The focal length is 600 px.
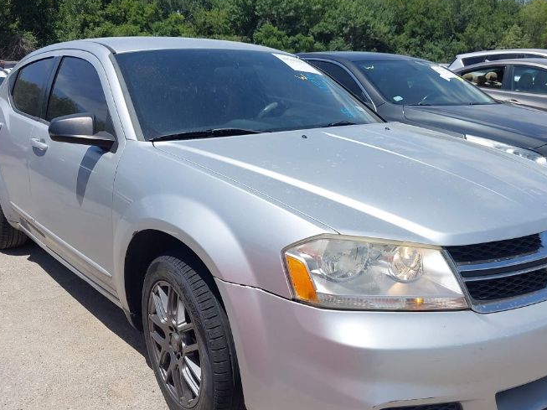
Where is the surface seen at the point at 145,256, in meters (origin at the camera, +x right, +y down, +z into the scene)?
(-0.63, 0.25, 2.94)

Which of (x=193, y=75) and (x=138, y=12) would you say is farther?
(x=138, y=12)

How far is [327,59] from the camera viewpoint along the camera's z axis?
6.73m

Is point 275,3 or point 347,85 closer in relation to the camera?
point 347,85

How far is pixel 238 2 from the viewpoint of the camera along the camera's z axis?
2358 inches

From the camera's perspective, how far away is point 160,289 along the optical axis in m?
2.74

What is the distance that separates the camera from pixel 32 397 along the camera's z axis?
9.82ft

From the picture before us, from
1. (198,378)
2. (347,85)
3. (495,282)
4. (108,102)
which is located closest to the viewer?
(495,282)

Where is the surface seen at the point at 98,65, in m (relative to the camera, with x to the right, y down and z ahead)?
(-1.00, -0.79, 3.42)

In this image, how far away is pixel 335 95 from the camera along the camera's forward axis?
3913 mm

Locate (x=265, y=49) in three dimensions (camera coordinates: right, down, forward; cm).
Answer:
(-5, -107, 417)

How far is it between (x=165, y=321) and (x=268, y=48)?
7.65ft

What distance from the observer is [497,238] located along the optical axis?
7.09 feet

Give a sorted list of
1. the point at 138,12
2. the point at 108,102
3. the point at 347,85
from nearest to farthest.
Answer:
the point at 108,102 → the point at 347,85 → the point at 138,12

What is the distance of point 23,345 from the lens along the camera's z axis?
3.53m

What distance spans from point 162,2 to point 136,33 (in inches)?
973

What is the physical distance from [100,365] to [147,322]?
23.8 inches

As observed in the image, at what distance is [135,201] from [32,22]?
45.2m

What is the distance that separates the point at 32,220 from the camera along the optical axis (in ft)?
13.4

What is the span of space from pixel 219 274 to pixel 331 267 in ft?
1.48

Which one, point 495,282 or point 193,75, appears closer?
point 495,282

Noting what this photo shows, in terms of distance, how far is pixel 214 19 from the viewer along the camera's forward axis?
199ft

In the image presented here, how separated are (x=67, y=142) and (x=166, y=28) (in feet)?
183
